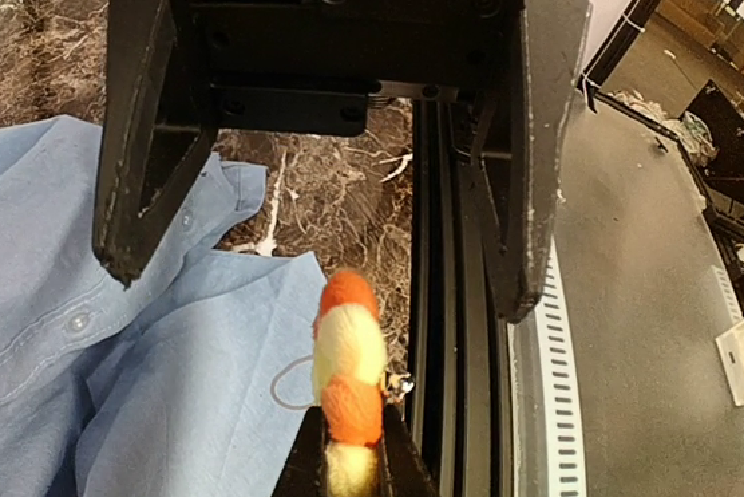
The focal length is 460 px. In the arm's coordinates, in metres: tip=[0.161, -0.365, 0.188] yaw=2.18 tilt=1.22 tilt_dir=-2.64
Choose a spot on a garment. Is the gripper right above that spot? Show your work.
Garment: pixel (58, 344)
Where the gripper would land: (342, 429)
Error right in the image ≈ -0.095 m
Error up in the image ≈ 0.037 m
Image right, in the arm's axes = (cos(yaw), sin(yaw)) = (cos(2.18), sin(2.18)) = (-0.572, 0.820)
Image up, in the arm's axes = (-sin(yaw), cos(yaw)) = (-0.820, -0.572)
Move = error right * image right + error up * image up = -0.095 * (-0.572, 0.820) + 0.037 * (-0.820, -0.572) = (0.024, -0.099) m
Target = tip + move = (0.161, -0.365) + (0.024, -0.099) = (0.185, -0.464) m
Distance to move = sqrt(0.024^2 + (-0.099)^2) = 0.102 m
Lined up (within 0.02 m)? 0.102 >= 0.02, so no
